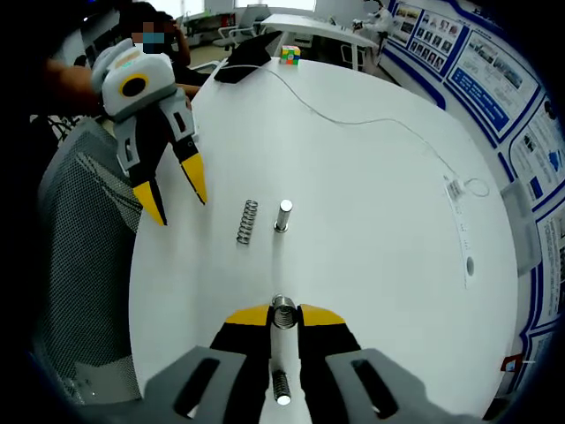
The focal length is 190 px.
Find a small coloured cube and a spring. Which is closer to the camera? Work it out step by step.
Small coloured cube: at (291, 57), depth: about 41.8 cm
Spring: at (250, 209), depth: about 22.1 cm
Compare the depths: 22.1 < 41.8
Closer to the camera: spring
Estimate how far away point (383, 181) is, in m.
0.274
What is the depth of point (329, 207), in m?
0.243
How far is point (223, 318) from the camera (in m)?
0.176
